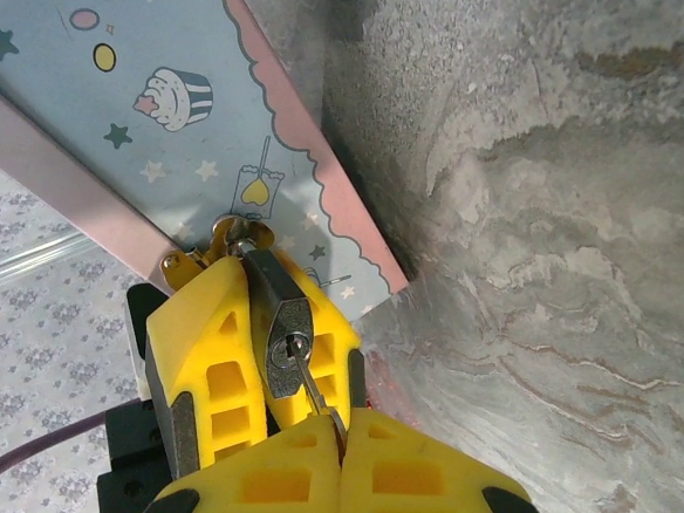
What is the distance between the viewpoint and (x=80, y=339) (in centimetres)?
80.1

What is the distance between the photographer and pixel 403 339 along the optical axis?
27.6cm

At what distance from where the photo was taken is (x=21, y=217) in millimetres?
749

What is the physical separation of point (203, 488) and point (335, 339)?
0.259ft

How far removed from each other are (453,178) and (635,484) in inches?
3.52

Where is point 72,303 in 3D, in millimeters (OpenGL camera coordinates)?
(-493, -87, -820)

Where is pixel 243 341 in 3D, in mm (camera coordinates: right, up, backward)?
(-27, -23, -123)

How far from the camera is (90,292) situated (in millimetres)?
828

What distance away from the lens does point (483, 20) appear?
9.3 centimetres

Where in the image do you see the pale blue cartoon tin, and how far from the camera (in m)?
[135,113], 0.131 m

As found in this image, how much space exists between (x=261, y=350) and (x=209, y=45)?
0.286ft

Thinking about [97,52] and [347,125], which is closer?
[97,52]

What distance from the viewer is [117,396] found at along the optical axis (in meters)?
0.772

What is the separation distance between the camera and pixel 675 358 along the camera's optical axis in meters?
0.081

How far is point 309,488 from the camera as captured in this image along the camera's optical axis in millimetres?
64

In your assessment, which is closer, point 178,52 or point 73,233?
point 178,52

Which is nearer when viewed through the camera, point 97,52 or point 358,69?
point 97,52

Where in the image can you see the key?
(316, 392)

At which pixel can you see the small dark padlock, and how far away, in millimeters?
(285,323), 116 millimeters

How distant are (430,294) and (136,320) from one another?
5.09 inches
